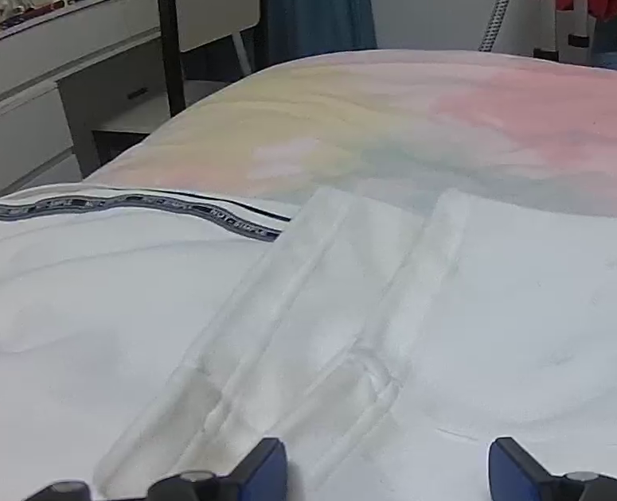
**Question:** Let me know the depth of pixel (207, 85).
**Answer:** Roughly 1.51 m from the viewpoint.

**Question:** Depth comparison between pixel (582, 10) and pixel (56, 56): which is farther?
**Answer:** I think pixel (56, 56).

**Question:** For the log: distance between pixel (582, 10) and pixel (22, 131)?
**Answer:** Roughly 1.26 m.

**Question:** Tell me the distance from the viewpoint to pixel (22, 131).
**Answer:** It's 1.25 m away.

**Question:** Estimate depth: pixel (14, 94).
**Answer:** Around 1.23 m.

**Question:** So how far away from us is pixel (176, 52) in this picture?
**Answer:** Close to 1.31 m.

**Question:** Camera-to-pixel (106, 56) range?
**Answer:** 1.42 m.

